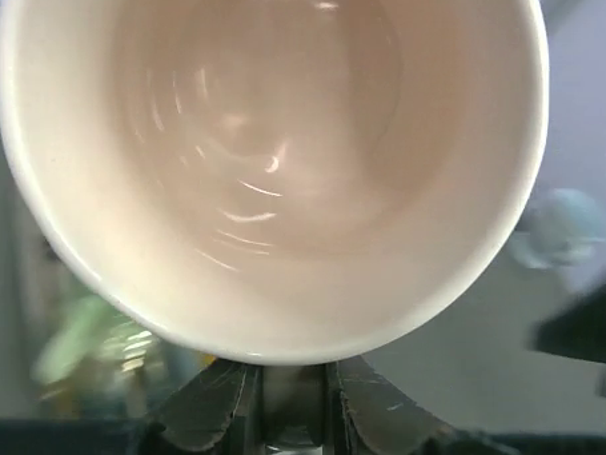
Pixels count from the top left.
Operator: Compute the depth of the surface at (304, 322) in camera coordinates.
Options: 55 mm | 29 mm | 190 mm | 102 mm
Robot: 102 mm
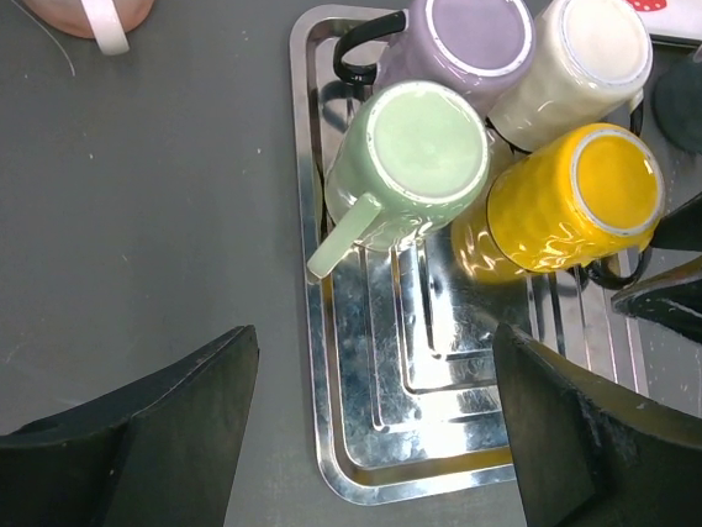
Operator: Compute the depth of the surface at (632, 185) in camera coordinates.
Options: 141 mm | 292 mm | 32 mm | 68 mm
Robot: 292 mm
